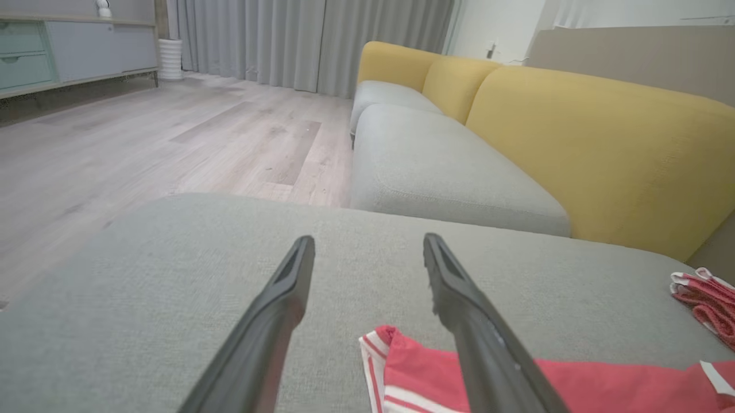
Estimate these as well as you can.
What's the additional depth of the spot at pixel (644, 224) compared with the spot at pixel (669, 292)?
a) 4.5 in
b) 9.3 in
b
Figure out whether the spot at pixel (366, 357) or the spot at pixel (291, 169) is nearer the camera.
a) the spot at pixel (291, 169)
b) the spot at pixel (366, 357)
b
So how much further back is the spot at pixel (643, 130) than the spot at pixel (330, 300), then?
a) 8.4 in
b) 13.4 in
b
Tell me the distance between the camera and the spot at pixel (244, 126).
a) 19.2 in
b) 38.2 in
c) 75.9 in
c
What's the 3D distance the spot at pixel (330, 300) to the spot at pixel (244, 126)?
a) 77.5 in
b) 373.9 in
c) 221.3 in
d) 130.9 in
a
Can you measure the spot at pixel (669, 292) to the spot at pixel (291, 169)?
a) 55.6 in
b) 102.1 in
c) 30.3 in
a
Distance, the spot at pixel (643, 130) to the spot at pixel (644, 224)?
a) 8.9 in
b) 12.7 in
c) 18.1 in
a
